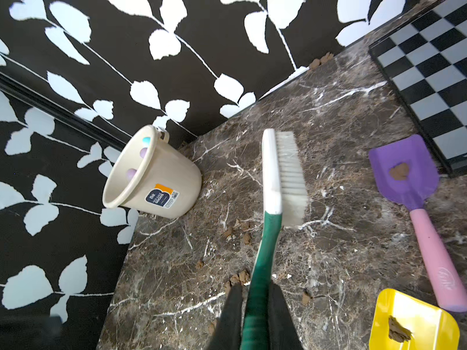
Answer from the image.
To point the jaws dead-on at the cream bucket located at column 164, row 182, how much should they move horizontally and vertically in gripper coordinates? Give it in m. Left: 0.219 m, down: 0.128 m.
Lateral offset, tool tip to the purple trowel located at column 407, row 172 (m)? Right: 0.209 m.
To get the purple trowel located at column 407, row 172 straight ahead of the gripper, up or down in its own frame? Down.
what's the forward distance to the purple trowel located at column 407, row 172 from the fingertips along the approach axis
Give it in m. About 0.185 m.
